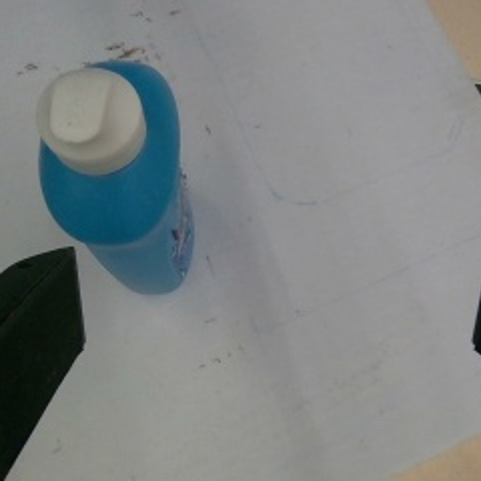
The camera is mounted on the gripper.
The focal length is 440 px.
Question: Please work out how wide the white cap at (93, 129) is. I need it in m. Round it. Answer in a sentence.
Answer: A grasp on the white cap at (93, 129) requires a jaw opening of about 0.03 m.

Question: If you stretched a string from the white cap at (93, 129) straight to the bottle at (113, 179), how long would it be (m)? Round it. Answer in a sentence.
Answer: Measured in 3D, the distance from the white cap at (93, 129) to the bottle at (113, 179) is 0.03 m.

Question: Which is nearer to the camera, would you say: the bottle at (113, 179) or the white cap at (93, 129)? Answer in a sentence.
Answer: Weighing the bottle at (113, 179) against the white cap at (93, 129) for camera distance, the nearer is the white cap.

